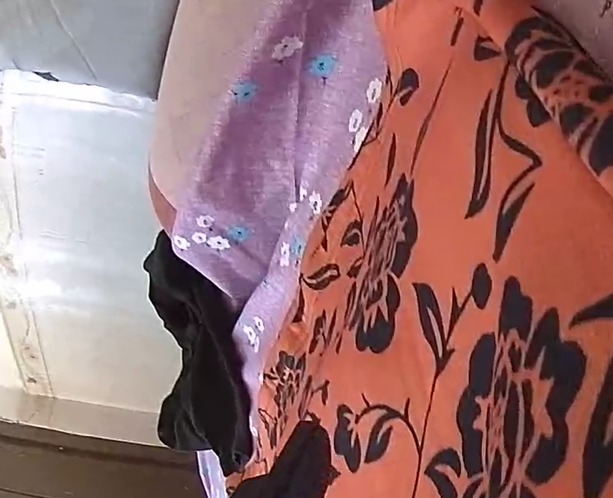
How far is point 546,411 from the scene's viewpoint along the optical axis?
85mm

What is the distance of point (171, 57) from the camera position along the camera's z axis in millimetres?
537

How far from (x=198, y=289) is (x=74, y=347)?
2.243 feet

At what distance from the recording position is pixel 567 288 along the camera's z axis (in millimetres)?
87

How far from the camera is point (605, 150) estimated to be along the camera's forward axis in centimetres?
8.0

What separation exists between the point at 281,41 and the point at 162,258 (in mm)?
378

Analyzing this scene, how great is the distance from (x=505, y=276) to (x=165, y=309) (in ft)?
2.439

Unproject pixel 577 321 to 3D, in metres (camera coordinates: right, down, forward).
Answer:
(0.049, 0.013, 0.082)

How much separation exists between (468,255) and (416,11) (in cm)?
11.5

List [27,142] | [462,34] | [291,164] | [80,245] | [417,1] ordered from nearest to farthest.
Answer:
[462,34] < [417,1] < [291,164] < [27,142] < [80,245]

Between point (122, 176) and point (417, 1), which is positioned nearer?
point (417, 1)

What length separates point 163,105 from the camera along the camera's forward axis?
0.566m

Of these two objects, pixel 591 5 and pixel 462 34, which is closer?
pixel 591 5

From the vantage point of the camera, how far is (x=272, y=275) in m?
0.486

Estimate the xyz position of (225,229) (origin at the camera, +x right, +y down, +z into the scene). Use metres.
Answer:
(-0.090, -0.022, 0.556)

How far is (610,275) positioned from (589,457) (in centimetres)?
3.2

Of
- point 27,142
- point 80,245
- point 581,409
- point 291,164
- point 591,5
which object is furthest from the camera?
point 80,245

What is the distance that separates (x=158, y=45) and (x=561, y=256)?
59.6 centimetres

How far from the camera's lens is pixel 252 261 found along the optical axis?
0.584m

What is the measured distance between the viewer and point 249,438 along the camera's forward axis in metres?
0.570

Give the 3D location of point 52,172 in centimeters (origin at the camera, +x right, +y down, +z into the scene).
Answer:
(-47.5, -14.3, 84.5)

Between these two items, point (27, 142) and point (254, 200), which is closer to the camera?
point (254, 200)

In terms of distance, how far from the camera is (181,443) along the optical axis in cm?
67.9
